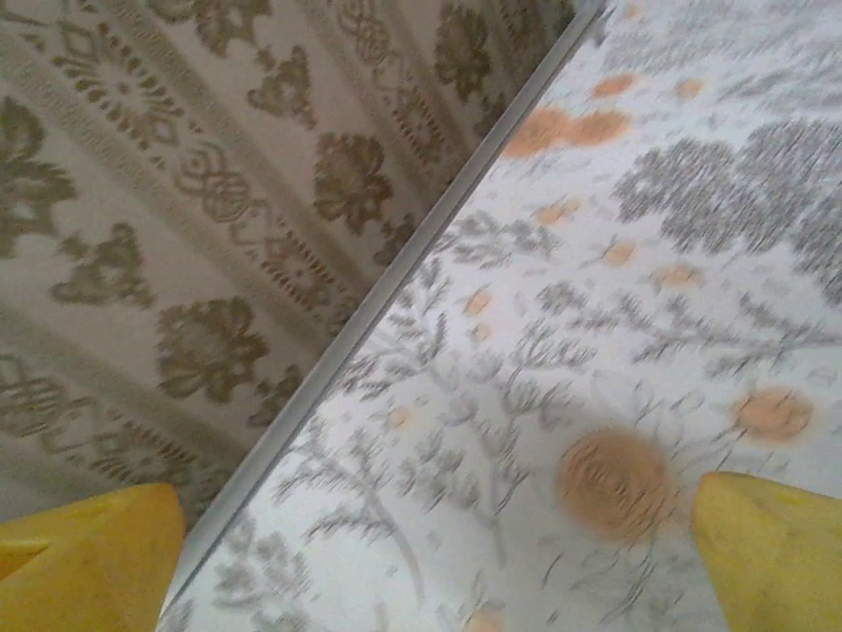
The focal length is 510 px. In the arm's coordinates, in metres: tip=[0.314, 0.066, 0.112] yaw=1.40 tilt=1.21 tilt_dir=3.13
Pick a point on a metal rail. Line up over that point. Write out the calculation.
Metal rail: at (382, 303)
Where the gripper would land: (553, 615)
Gap right in the image ≈ -0.074 m
Gap up in the image ≈ 0.168 m
Image right, in the arm's axes = (cos(yaw), sin(yaw)) = (cos(1.40), sin(1.40)) = (0.170, 0.985)
Image up, in the arm's axes = (-sin(yaw), cos(yaw)) = (-0.985, 0.170)
Move = gap right · image right + gap up · image up = -0.074 · (0.170, 0.985) + 0.168 · (-0.985, 0.170) = (-0.178, -0.044) m
Goal = tip + move = (0.314, 0.066) + (-0.178, -0.044) = (0.136, 0.022) m
Length of the move = √((-0.178)² + (-0.044)²) = 0.183 m
Lined up before moving (within 0.02 m)? 0.183 ≥ 0.02, so no
